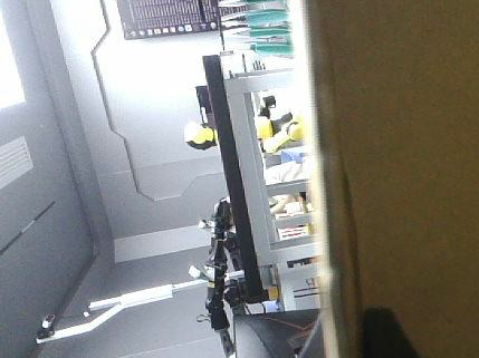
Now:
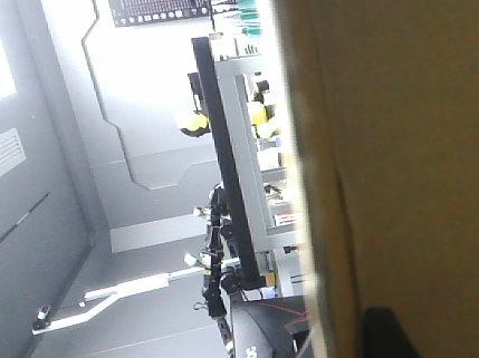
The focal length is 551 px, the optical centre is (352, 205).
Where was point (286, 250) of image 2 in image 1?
[289, 264]
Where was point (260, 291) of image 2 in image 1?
[263, 305]
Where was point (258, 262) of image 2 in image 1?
[261, 276]
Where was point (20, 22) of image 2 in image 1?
[32, 34]
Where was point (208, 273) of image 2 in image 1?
[211, 286]
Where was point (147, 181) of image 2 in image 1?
[153, 192]
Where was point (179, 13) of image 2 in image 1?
[188, 28]
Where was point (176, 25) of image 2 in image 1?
[186, 39]
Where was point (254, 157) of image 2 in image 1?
[259, 171]
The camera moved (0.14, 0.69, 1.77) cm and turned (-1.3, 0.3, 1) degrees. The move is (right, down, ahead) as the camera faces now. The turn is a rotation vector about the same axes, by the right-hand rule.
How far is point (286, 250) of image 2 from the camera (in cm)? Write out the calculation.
Match in image 1: (289, 264)
Lens distortion: small
Corrected for the turn = (289, 264) rotated by (1.3, -0.3, -1) degrees = (287, 253)
Shift in y = 253 - 250 = 3 px, too small to triangulate
Estimated depth: about 146.2 cm
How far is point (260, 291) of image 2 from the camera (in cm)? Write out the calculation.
Match in image 1: (263, 305)
Lens distortion: small
Corrected for the turn = (263, 305) rotated by (1.3, -0.3, -1) degrees = (262, 294)
Shift in y = 294 - 291 = 3 px, too small to triangulate
Estimated depth: about 146.7 cm
